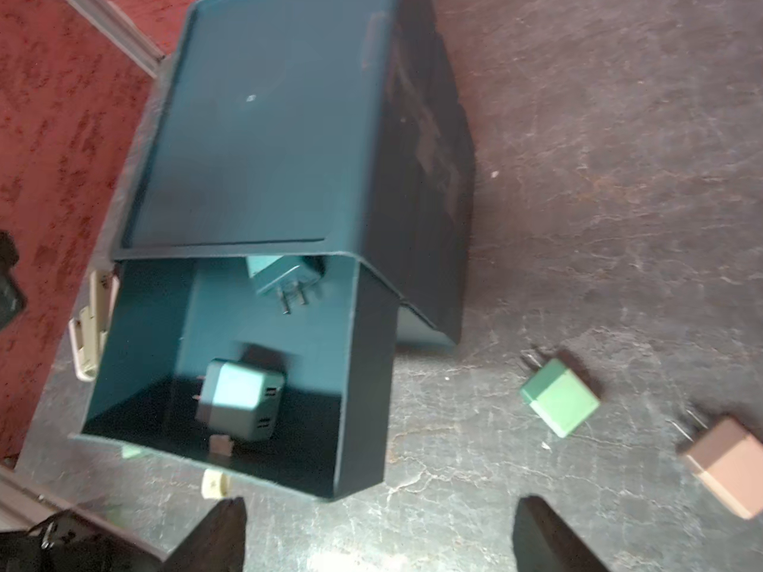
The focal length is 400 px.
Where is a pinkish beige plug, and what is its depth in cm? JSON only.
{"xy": [727, 456], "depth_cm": 26.0}
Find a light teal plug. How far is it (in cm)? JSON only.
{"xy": [556, 395], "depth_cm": 31.1}
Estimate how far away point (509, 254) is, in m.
0.39
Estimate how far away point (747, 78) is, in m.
0.34
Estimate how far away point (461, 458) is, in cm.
35.1
